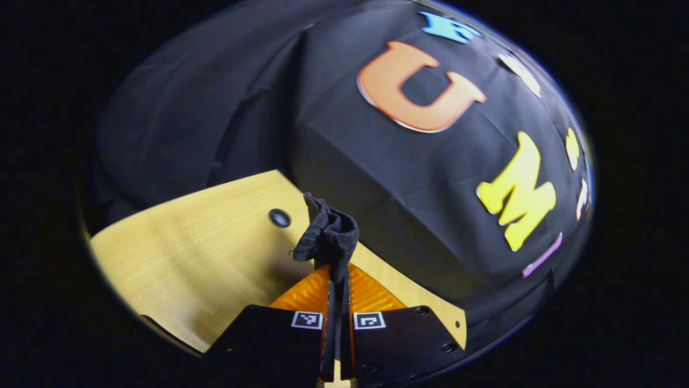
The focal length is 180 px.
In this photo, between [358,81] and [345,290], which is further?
[358,81]

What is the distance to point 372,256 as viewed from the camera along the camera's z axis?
1.593ft

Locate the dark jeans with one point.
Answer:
(327, 234)

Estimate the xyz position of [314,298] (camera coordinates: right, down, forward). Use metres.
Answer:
(-0.016, 0.065, 0.082)

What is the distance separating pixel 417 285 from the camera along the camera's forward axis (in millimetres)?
500

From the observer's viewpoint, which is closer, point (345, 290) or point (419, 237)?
point (345, 290)

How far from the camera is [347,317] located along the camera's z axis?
6.6 centimetres

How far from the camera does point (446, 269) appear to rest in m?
0.446

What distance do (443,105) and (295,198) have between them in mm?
499

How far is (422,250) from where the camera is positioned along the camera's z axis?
17.76 inches

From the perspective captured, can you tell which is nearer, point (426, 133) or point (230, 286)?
point (230, 286)

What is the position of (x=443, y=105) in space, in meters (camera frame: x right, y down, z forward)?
(0.263, -0.272, 0.333)

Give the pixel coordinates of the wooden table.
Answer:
[182, 253]

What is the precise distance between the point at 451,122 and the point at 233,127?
0.662 m

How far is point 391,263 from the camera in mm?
505

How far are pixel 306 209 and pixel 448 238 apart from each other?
1.356 ft

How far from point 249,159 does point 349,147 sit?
13.76 inches

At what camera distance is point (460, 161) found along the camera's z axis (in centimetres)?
35.9

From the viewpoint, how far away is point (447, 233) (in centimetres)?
41.1
